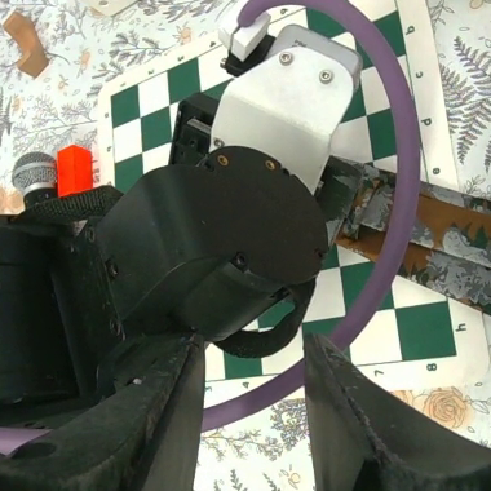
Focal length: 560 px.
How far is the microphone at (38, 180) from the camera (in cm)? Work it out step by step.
Real size ≈ 4.3 cm
Opposite edges: (12, 180), (56, 180)
Apparent size = 56 - 12 = 44 px
Distance = focal length · real size / apparent size = 560 · 4.3 / 44 = 54.7 cm
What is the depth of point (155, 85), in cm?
54.1
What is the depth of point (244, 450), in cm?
44.5
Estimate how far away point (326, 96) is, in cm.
24.5
